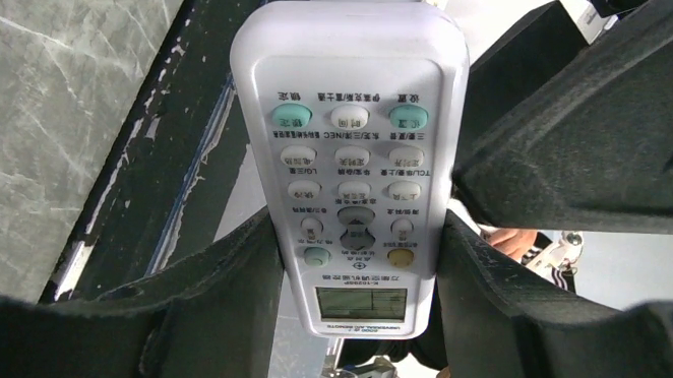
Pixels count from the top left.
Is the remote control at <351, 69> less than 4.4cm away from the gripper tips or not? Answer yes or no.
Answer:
no
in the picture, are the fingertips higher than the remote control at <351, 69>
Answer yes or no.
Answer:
no
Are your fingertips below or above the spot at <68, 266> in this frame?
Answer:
above
